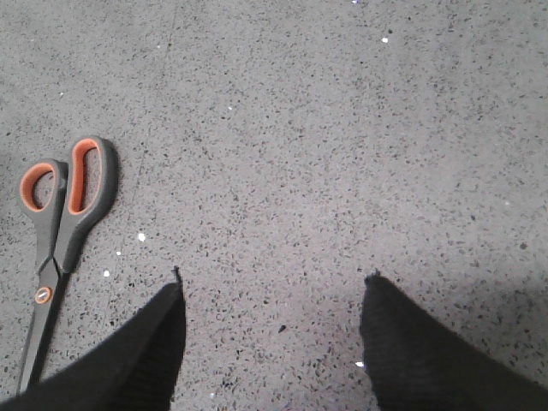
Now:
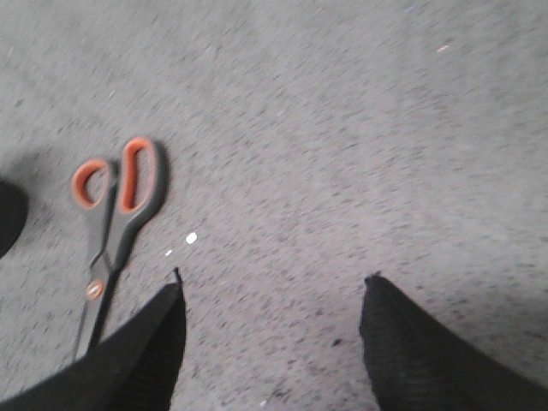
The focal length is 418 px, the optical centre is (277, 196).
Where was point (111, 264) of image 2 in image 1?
[60, 268]
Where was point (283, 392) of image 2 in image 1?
[232, 383]
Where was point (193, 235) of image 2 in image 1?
[143, 234]
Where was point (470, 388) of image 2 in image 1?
on the gripper
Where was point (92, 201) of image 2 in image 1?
[40, 205]
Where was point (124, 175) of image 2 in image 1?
[73, 176]
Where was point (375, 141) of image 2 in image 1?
[320, 133]
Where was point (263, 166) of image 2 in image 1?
[212, 161]
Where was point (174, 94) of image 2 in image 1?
[124, 93]
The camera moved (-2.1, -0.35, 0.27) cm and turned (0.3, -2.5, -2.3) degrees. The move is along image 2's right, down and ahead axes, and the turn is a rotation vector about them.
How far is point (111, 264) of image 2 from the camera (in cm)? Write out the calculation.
Same point in image 1: (60, 268)
Lens distortion: small
Without the rotation = (60, 268) rotated by (-0.3, 2.5, 2.3) degrees = (80, 260)
Disparity in x = 80 - 111 = -31 px
Pixels from centre = 80 - 277 = -197 px
Depth = (focal length × move right - pixels from centre × move ahead) / disparity = (418 × (-2.1) - (-197) × 0.27) / (-31) = (-877.8 - (-53.19)) / (-31) = -824.61 / (-31) = 26.6 cm
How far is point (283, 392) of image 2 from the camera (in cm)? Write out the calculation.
Same point in image 1: (232, 383)
Lens distortion: small
Without the rotation = (232, 383) rotated by (-0.3, 2.5, 2.3) degrees = (243, 383)
Disparity in x = 243 - 283 = -40 px
Pixels from centre = 243 - 277 = -34 px
Depth = (focal length × move right - pixels from centre × move ahead) / disparity = (418 × (-2.1) - (-34) × 0.27) / (-40) = (-877.8 - (-9.18)) / (-40) = -868.62 / (-40) = 21.7 cm
